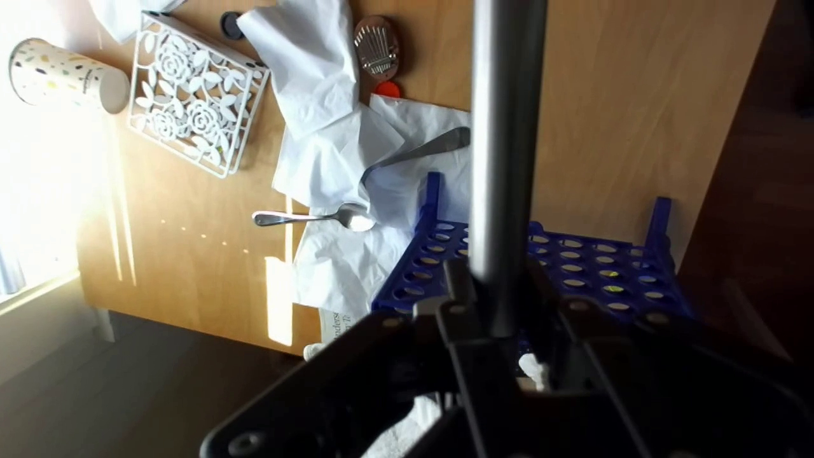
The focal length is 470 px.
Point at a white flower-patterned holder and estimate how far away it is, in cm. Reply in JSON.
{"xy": [201, 119], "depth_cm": 59.7}
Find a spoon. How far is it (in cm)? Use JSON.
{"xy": [350, 218], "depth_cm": 62.0}
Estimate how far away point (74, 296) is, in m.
0.827
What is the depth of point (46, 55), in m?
0.585
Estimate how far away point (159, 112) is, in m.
0.607
